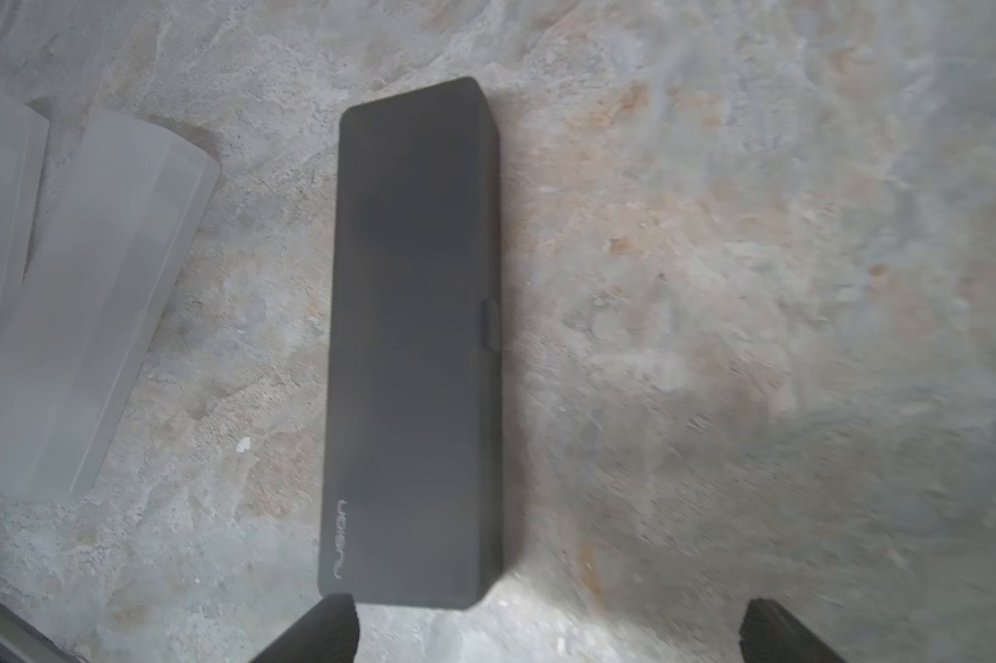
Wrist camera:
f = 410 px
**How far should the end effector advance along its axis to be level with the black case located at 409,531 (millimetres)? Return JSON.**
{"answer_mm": 50}

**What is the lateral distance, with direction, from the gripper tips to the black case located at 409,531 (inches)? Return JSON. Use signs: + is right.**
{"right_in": -2.1}

